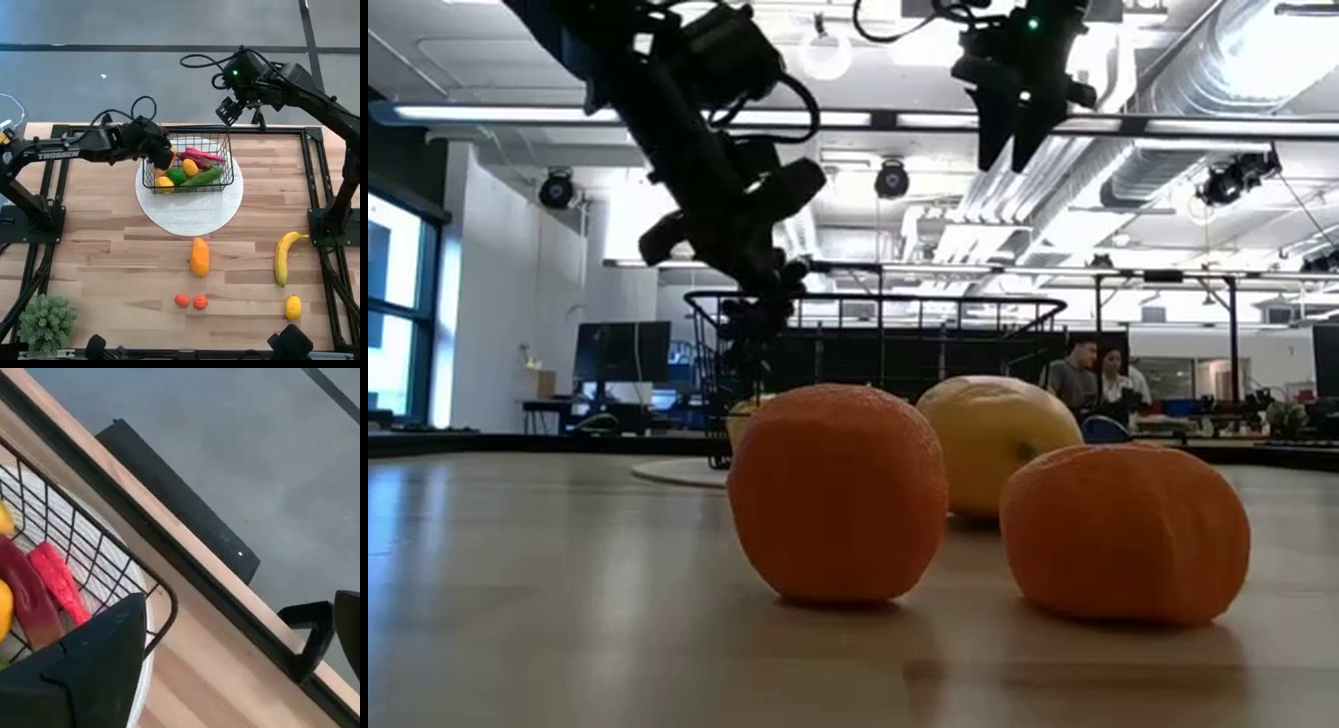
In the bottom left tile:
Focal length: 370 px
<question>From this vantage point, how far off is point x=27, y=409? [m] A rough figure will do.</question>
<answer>Estimated at 0.42 meters.</answer>
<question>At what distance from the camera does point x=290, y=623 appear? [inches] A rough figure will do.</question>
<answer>Approximately 17 inches.</answer>
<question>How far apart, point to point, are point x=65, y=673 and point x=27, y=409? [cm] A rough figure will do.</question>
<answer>Estimated: 43 centimeters.</answer>
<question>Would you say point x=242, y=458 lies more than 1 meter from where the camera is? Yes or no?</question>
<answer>Yes</answer>
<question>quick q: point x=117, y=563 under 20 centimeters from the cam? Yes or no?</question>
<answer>No</answer>
